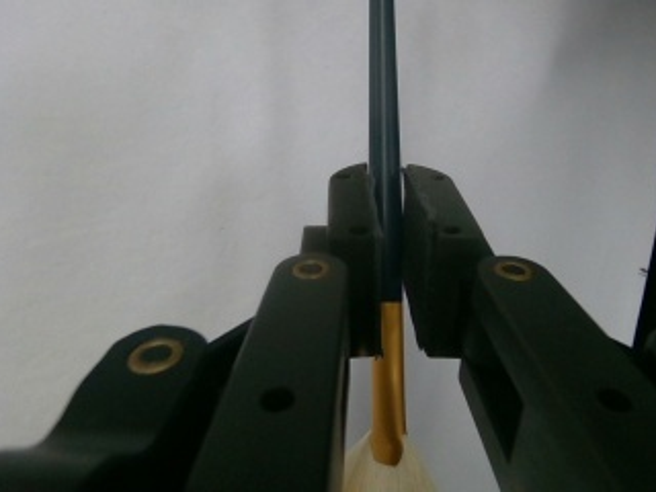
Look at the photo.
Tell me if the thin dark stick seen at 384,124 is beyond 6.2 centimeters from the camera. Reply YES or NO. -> YES.
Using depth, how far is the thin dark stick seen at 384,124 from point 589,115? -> Approx. 12.5 centimeters.
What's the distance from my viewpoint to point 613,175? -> Approx. 17.9 centimeters.
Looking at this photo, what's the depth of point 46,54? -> Approx. 17.9 centimeters.
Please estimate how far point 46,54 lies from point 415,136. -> Approx. 14.7 centimeters.
